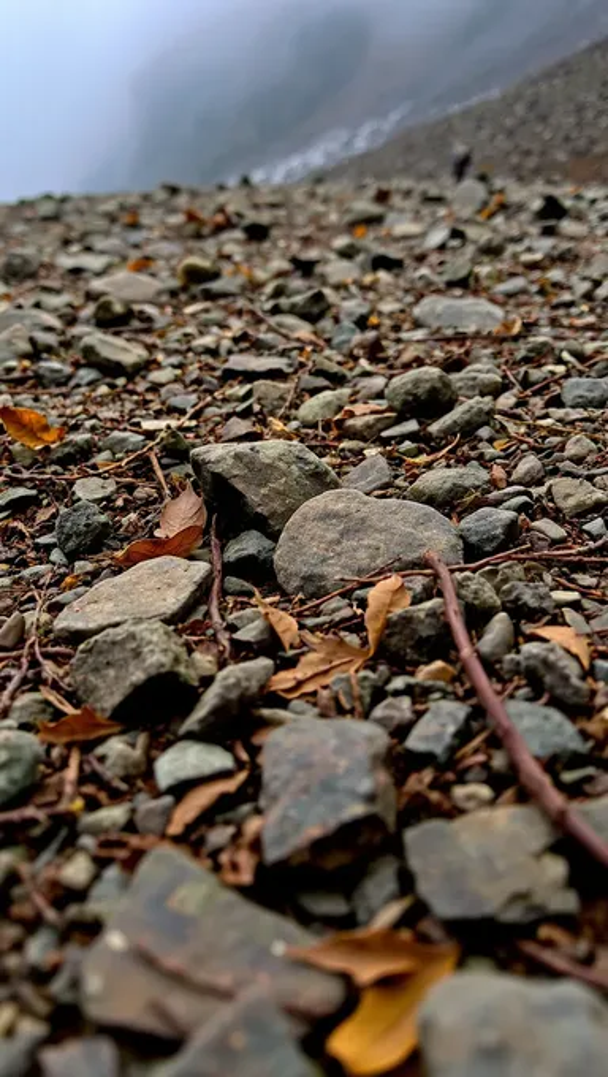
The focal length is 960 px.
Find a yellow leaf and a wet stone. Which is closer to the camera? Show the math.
Yellow leaf: at (388, 1019), depth ≈ 40.1 cm
Wet stone: at (325, 792), depth ≈ 48.4 cm
Comparison: 40.1 < 48.4
Answer: yellow leaf
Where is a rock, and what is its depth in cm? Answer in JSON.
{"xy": [195, 944], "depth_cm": 42.6}
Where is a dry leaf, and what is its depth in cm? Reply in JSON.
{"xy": [363, 954], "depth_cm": 42.5}
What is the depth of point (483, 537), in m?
0.746
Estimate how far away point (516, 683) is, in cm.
58.5
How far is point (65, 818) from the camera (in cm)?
50.9
